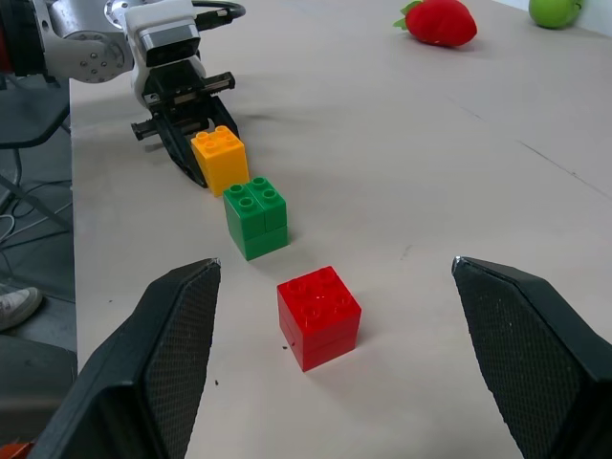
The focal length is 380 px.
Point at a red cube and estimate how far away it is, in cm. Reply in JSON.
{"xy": [319, 316], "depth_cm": 16.6}
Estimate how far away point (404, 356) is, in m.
0.188
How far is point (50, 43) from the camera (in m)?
0.286
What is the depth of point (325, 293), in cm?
17.7
